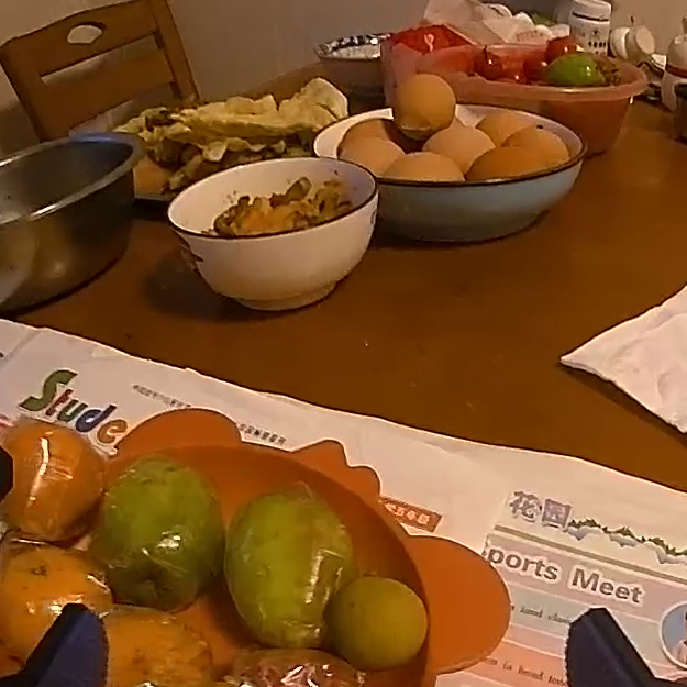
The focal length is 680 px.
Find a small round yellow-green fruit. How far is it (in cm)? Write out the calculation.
Location: (376, 620)
Edges: (327, 622), (427, 622)
Size in the image = 427 - 327 = 100 px
Actual size ~ 2.7 cm
Depth = focal length * actual size / size in the image = 680 * 2.7 / 100 = 18.4 cm
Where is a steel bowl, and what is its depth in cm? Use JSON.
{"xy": [34, 223], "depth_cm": 34.2}
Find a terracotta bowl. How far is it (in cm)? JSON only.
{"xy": [462, 590], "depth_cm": 18.9}
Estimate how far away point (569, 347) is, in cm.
31.5
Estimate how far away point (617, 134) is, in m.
0.506
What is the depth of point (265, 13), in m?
1.071
